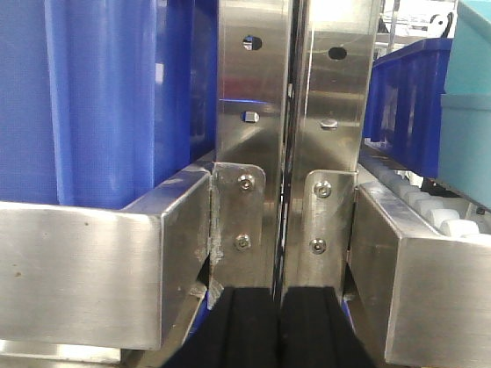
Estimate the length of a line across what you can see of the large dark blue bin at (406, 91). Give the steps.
Real size ~ 16.1 cm
Opposite edges: (399, 163), (412, 44)
Size in pixels = sqrt((412 - 399)**2 + (163 - 44)**2) = 120 px
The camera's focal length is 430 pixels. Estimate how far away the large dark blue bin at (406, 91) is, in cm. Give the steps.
Depth = focal length * real size / size in pixels = 430 * 16.1 / 120 = 57.7 cm
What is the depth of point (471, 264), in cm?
21.0
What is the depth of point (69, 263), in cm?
20.2
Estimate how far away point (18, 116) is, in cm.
22.4
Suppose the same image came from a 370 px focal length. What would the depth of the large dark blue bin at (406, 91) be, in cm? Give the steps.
Depth = focal length * real size / size in pixels = 370 * 16.1 / 120 = 49.6 cm
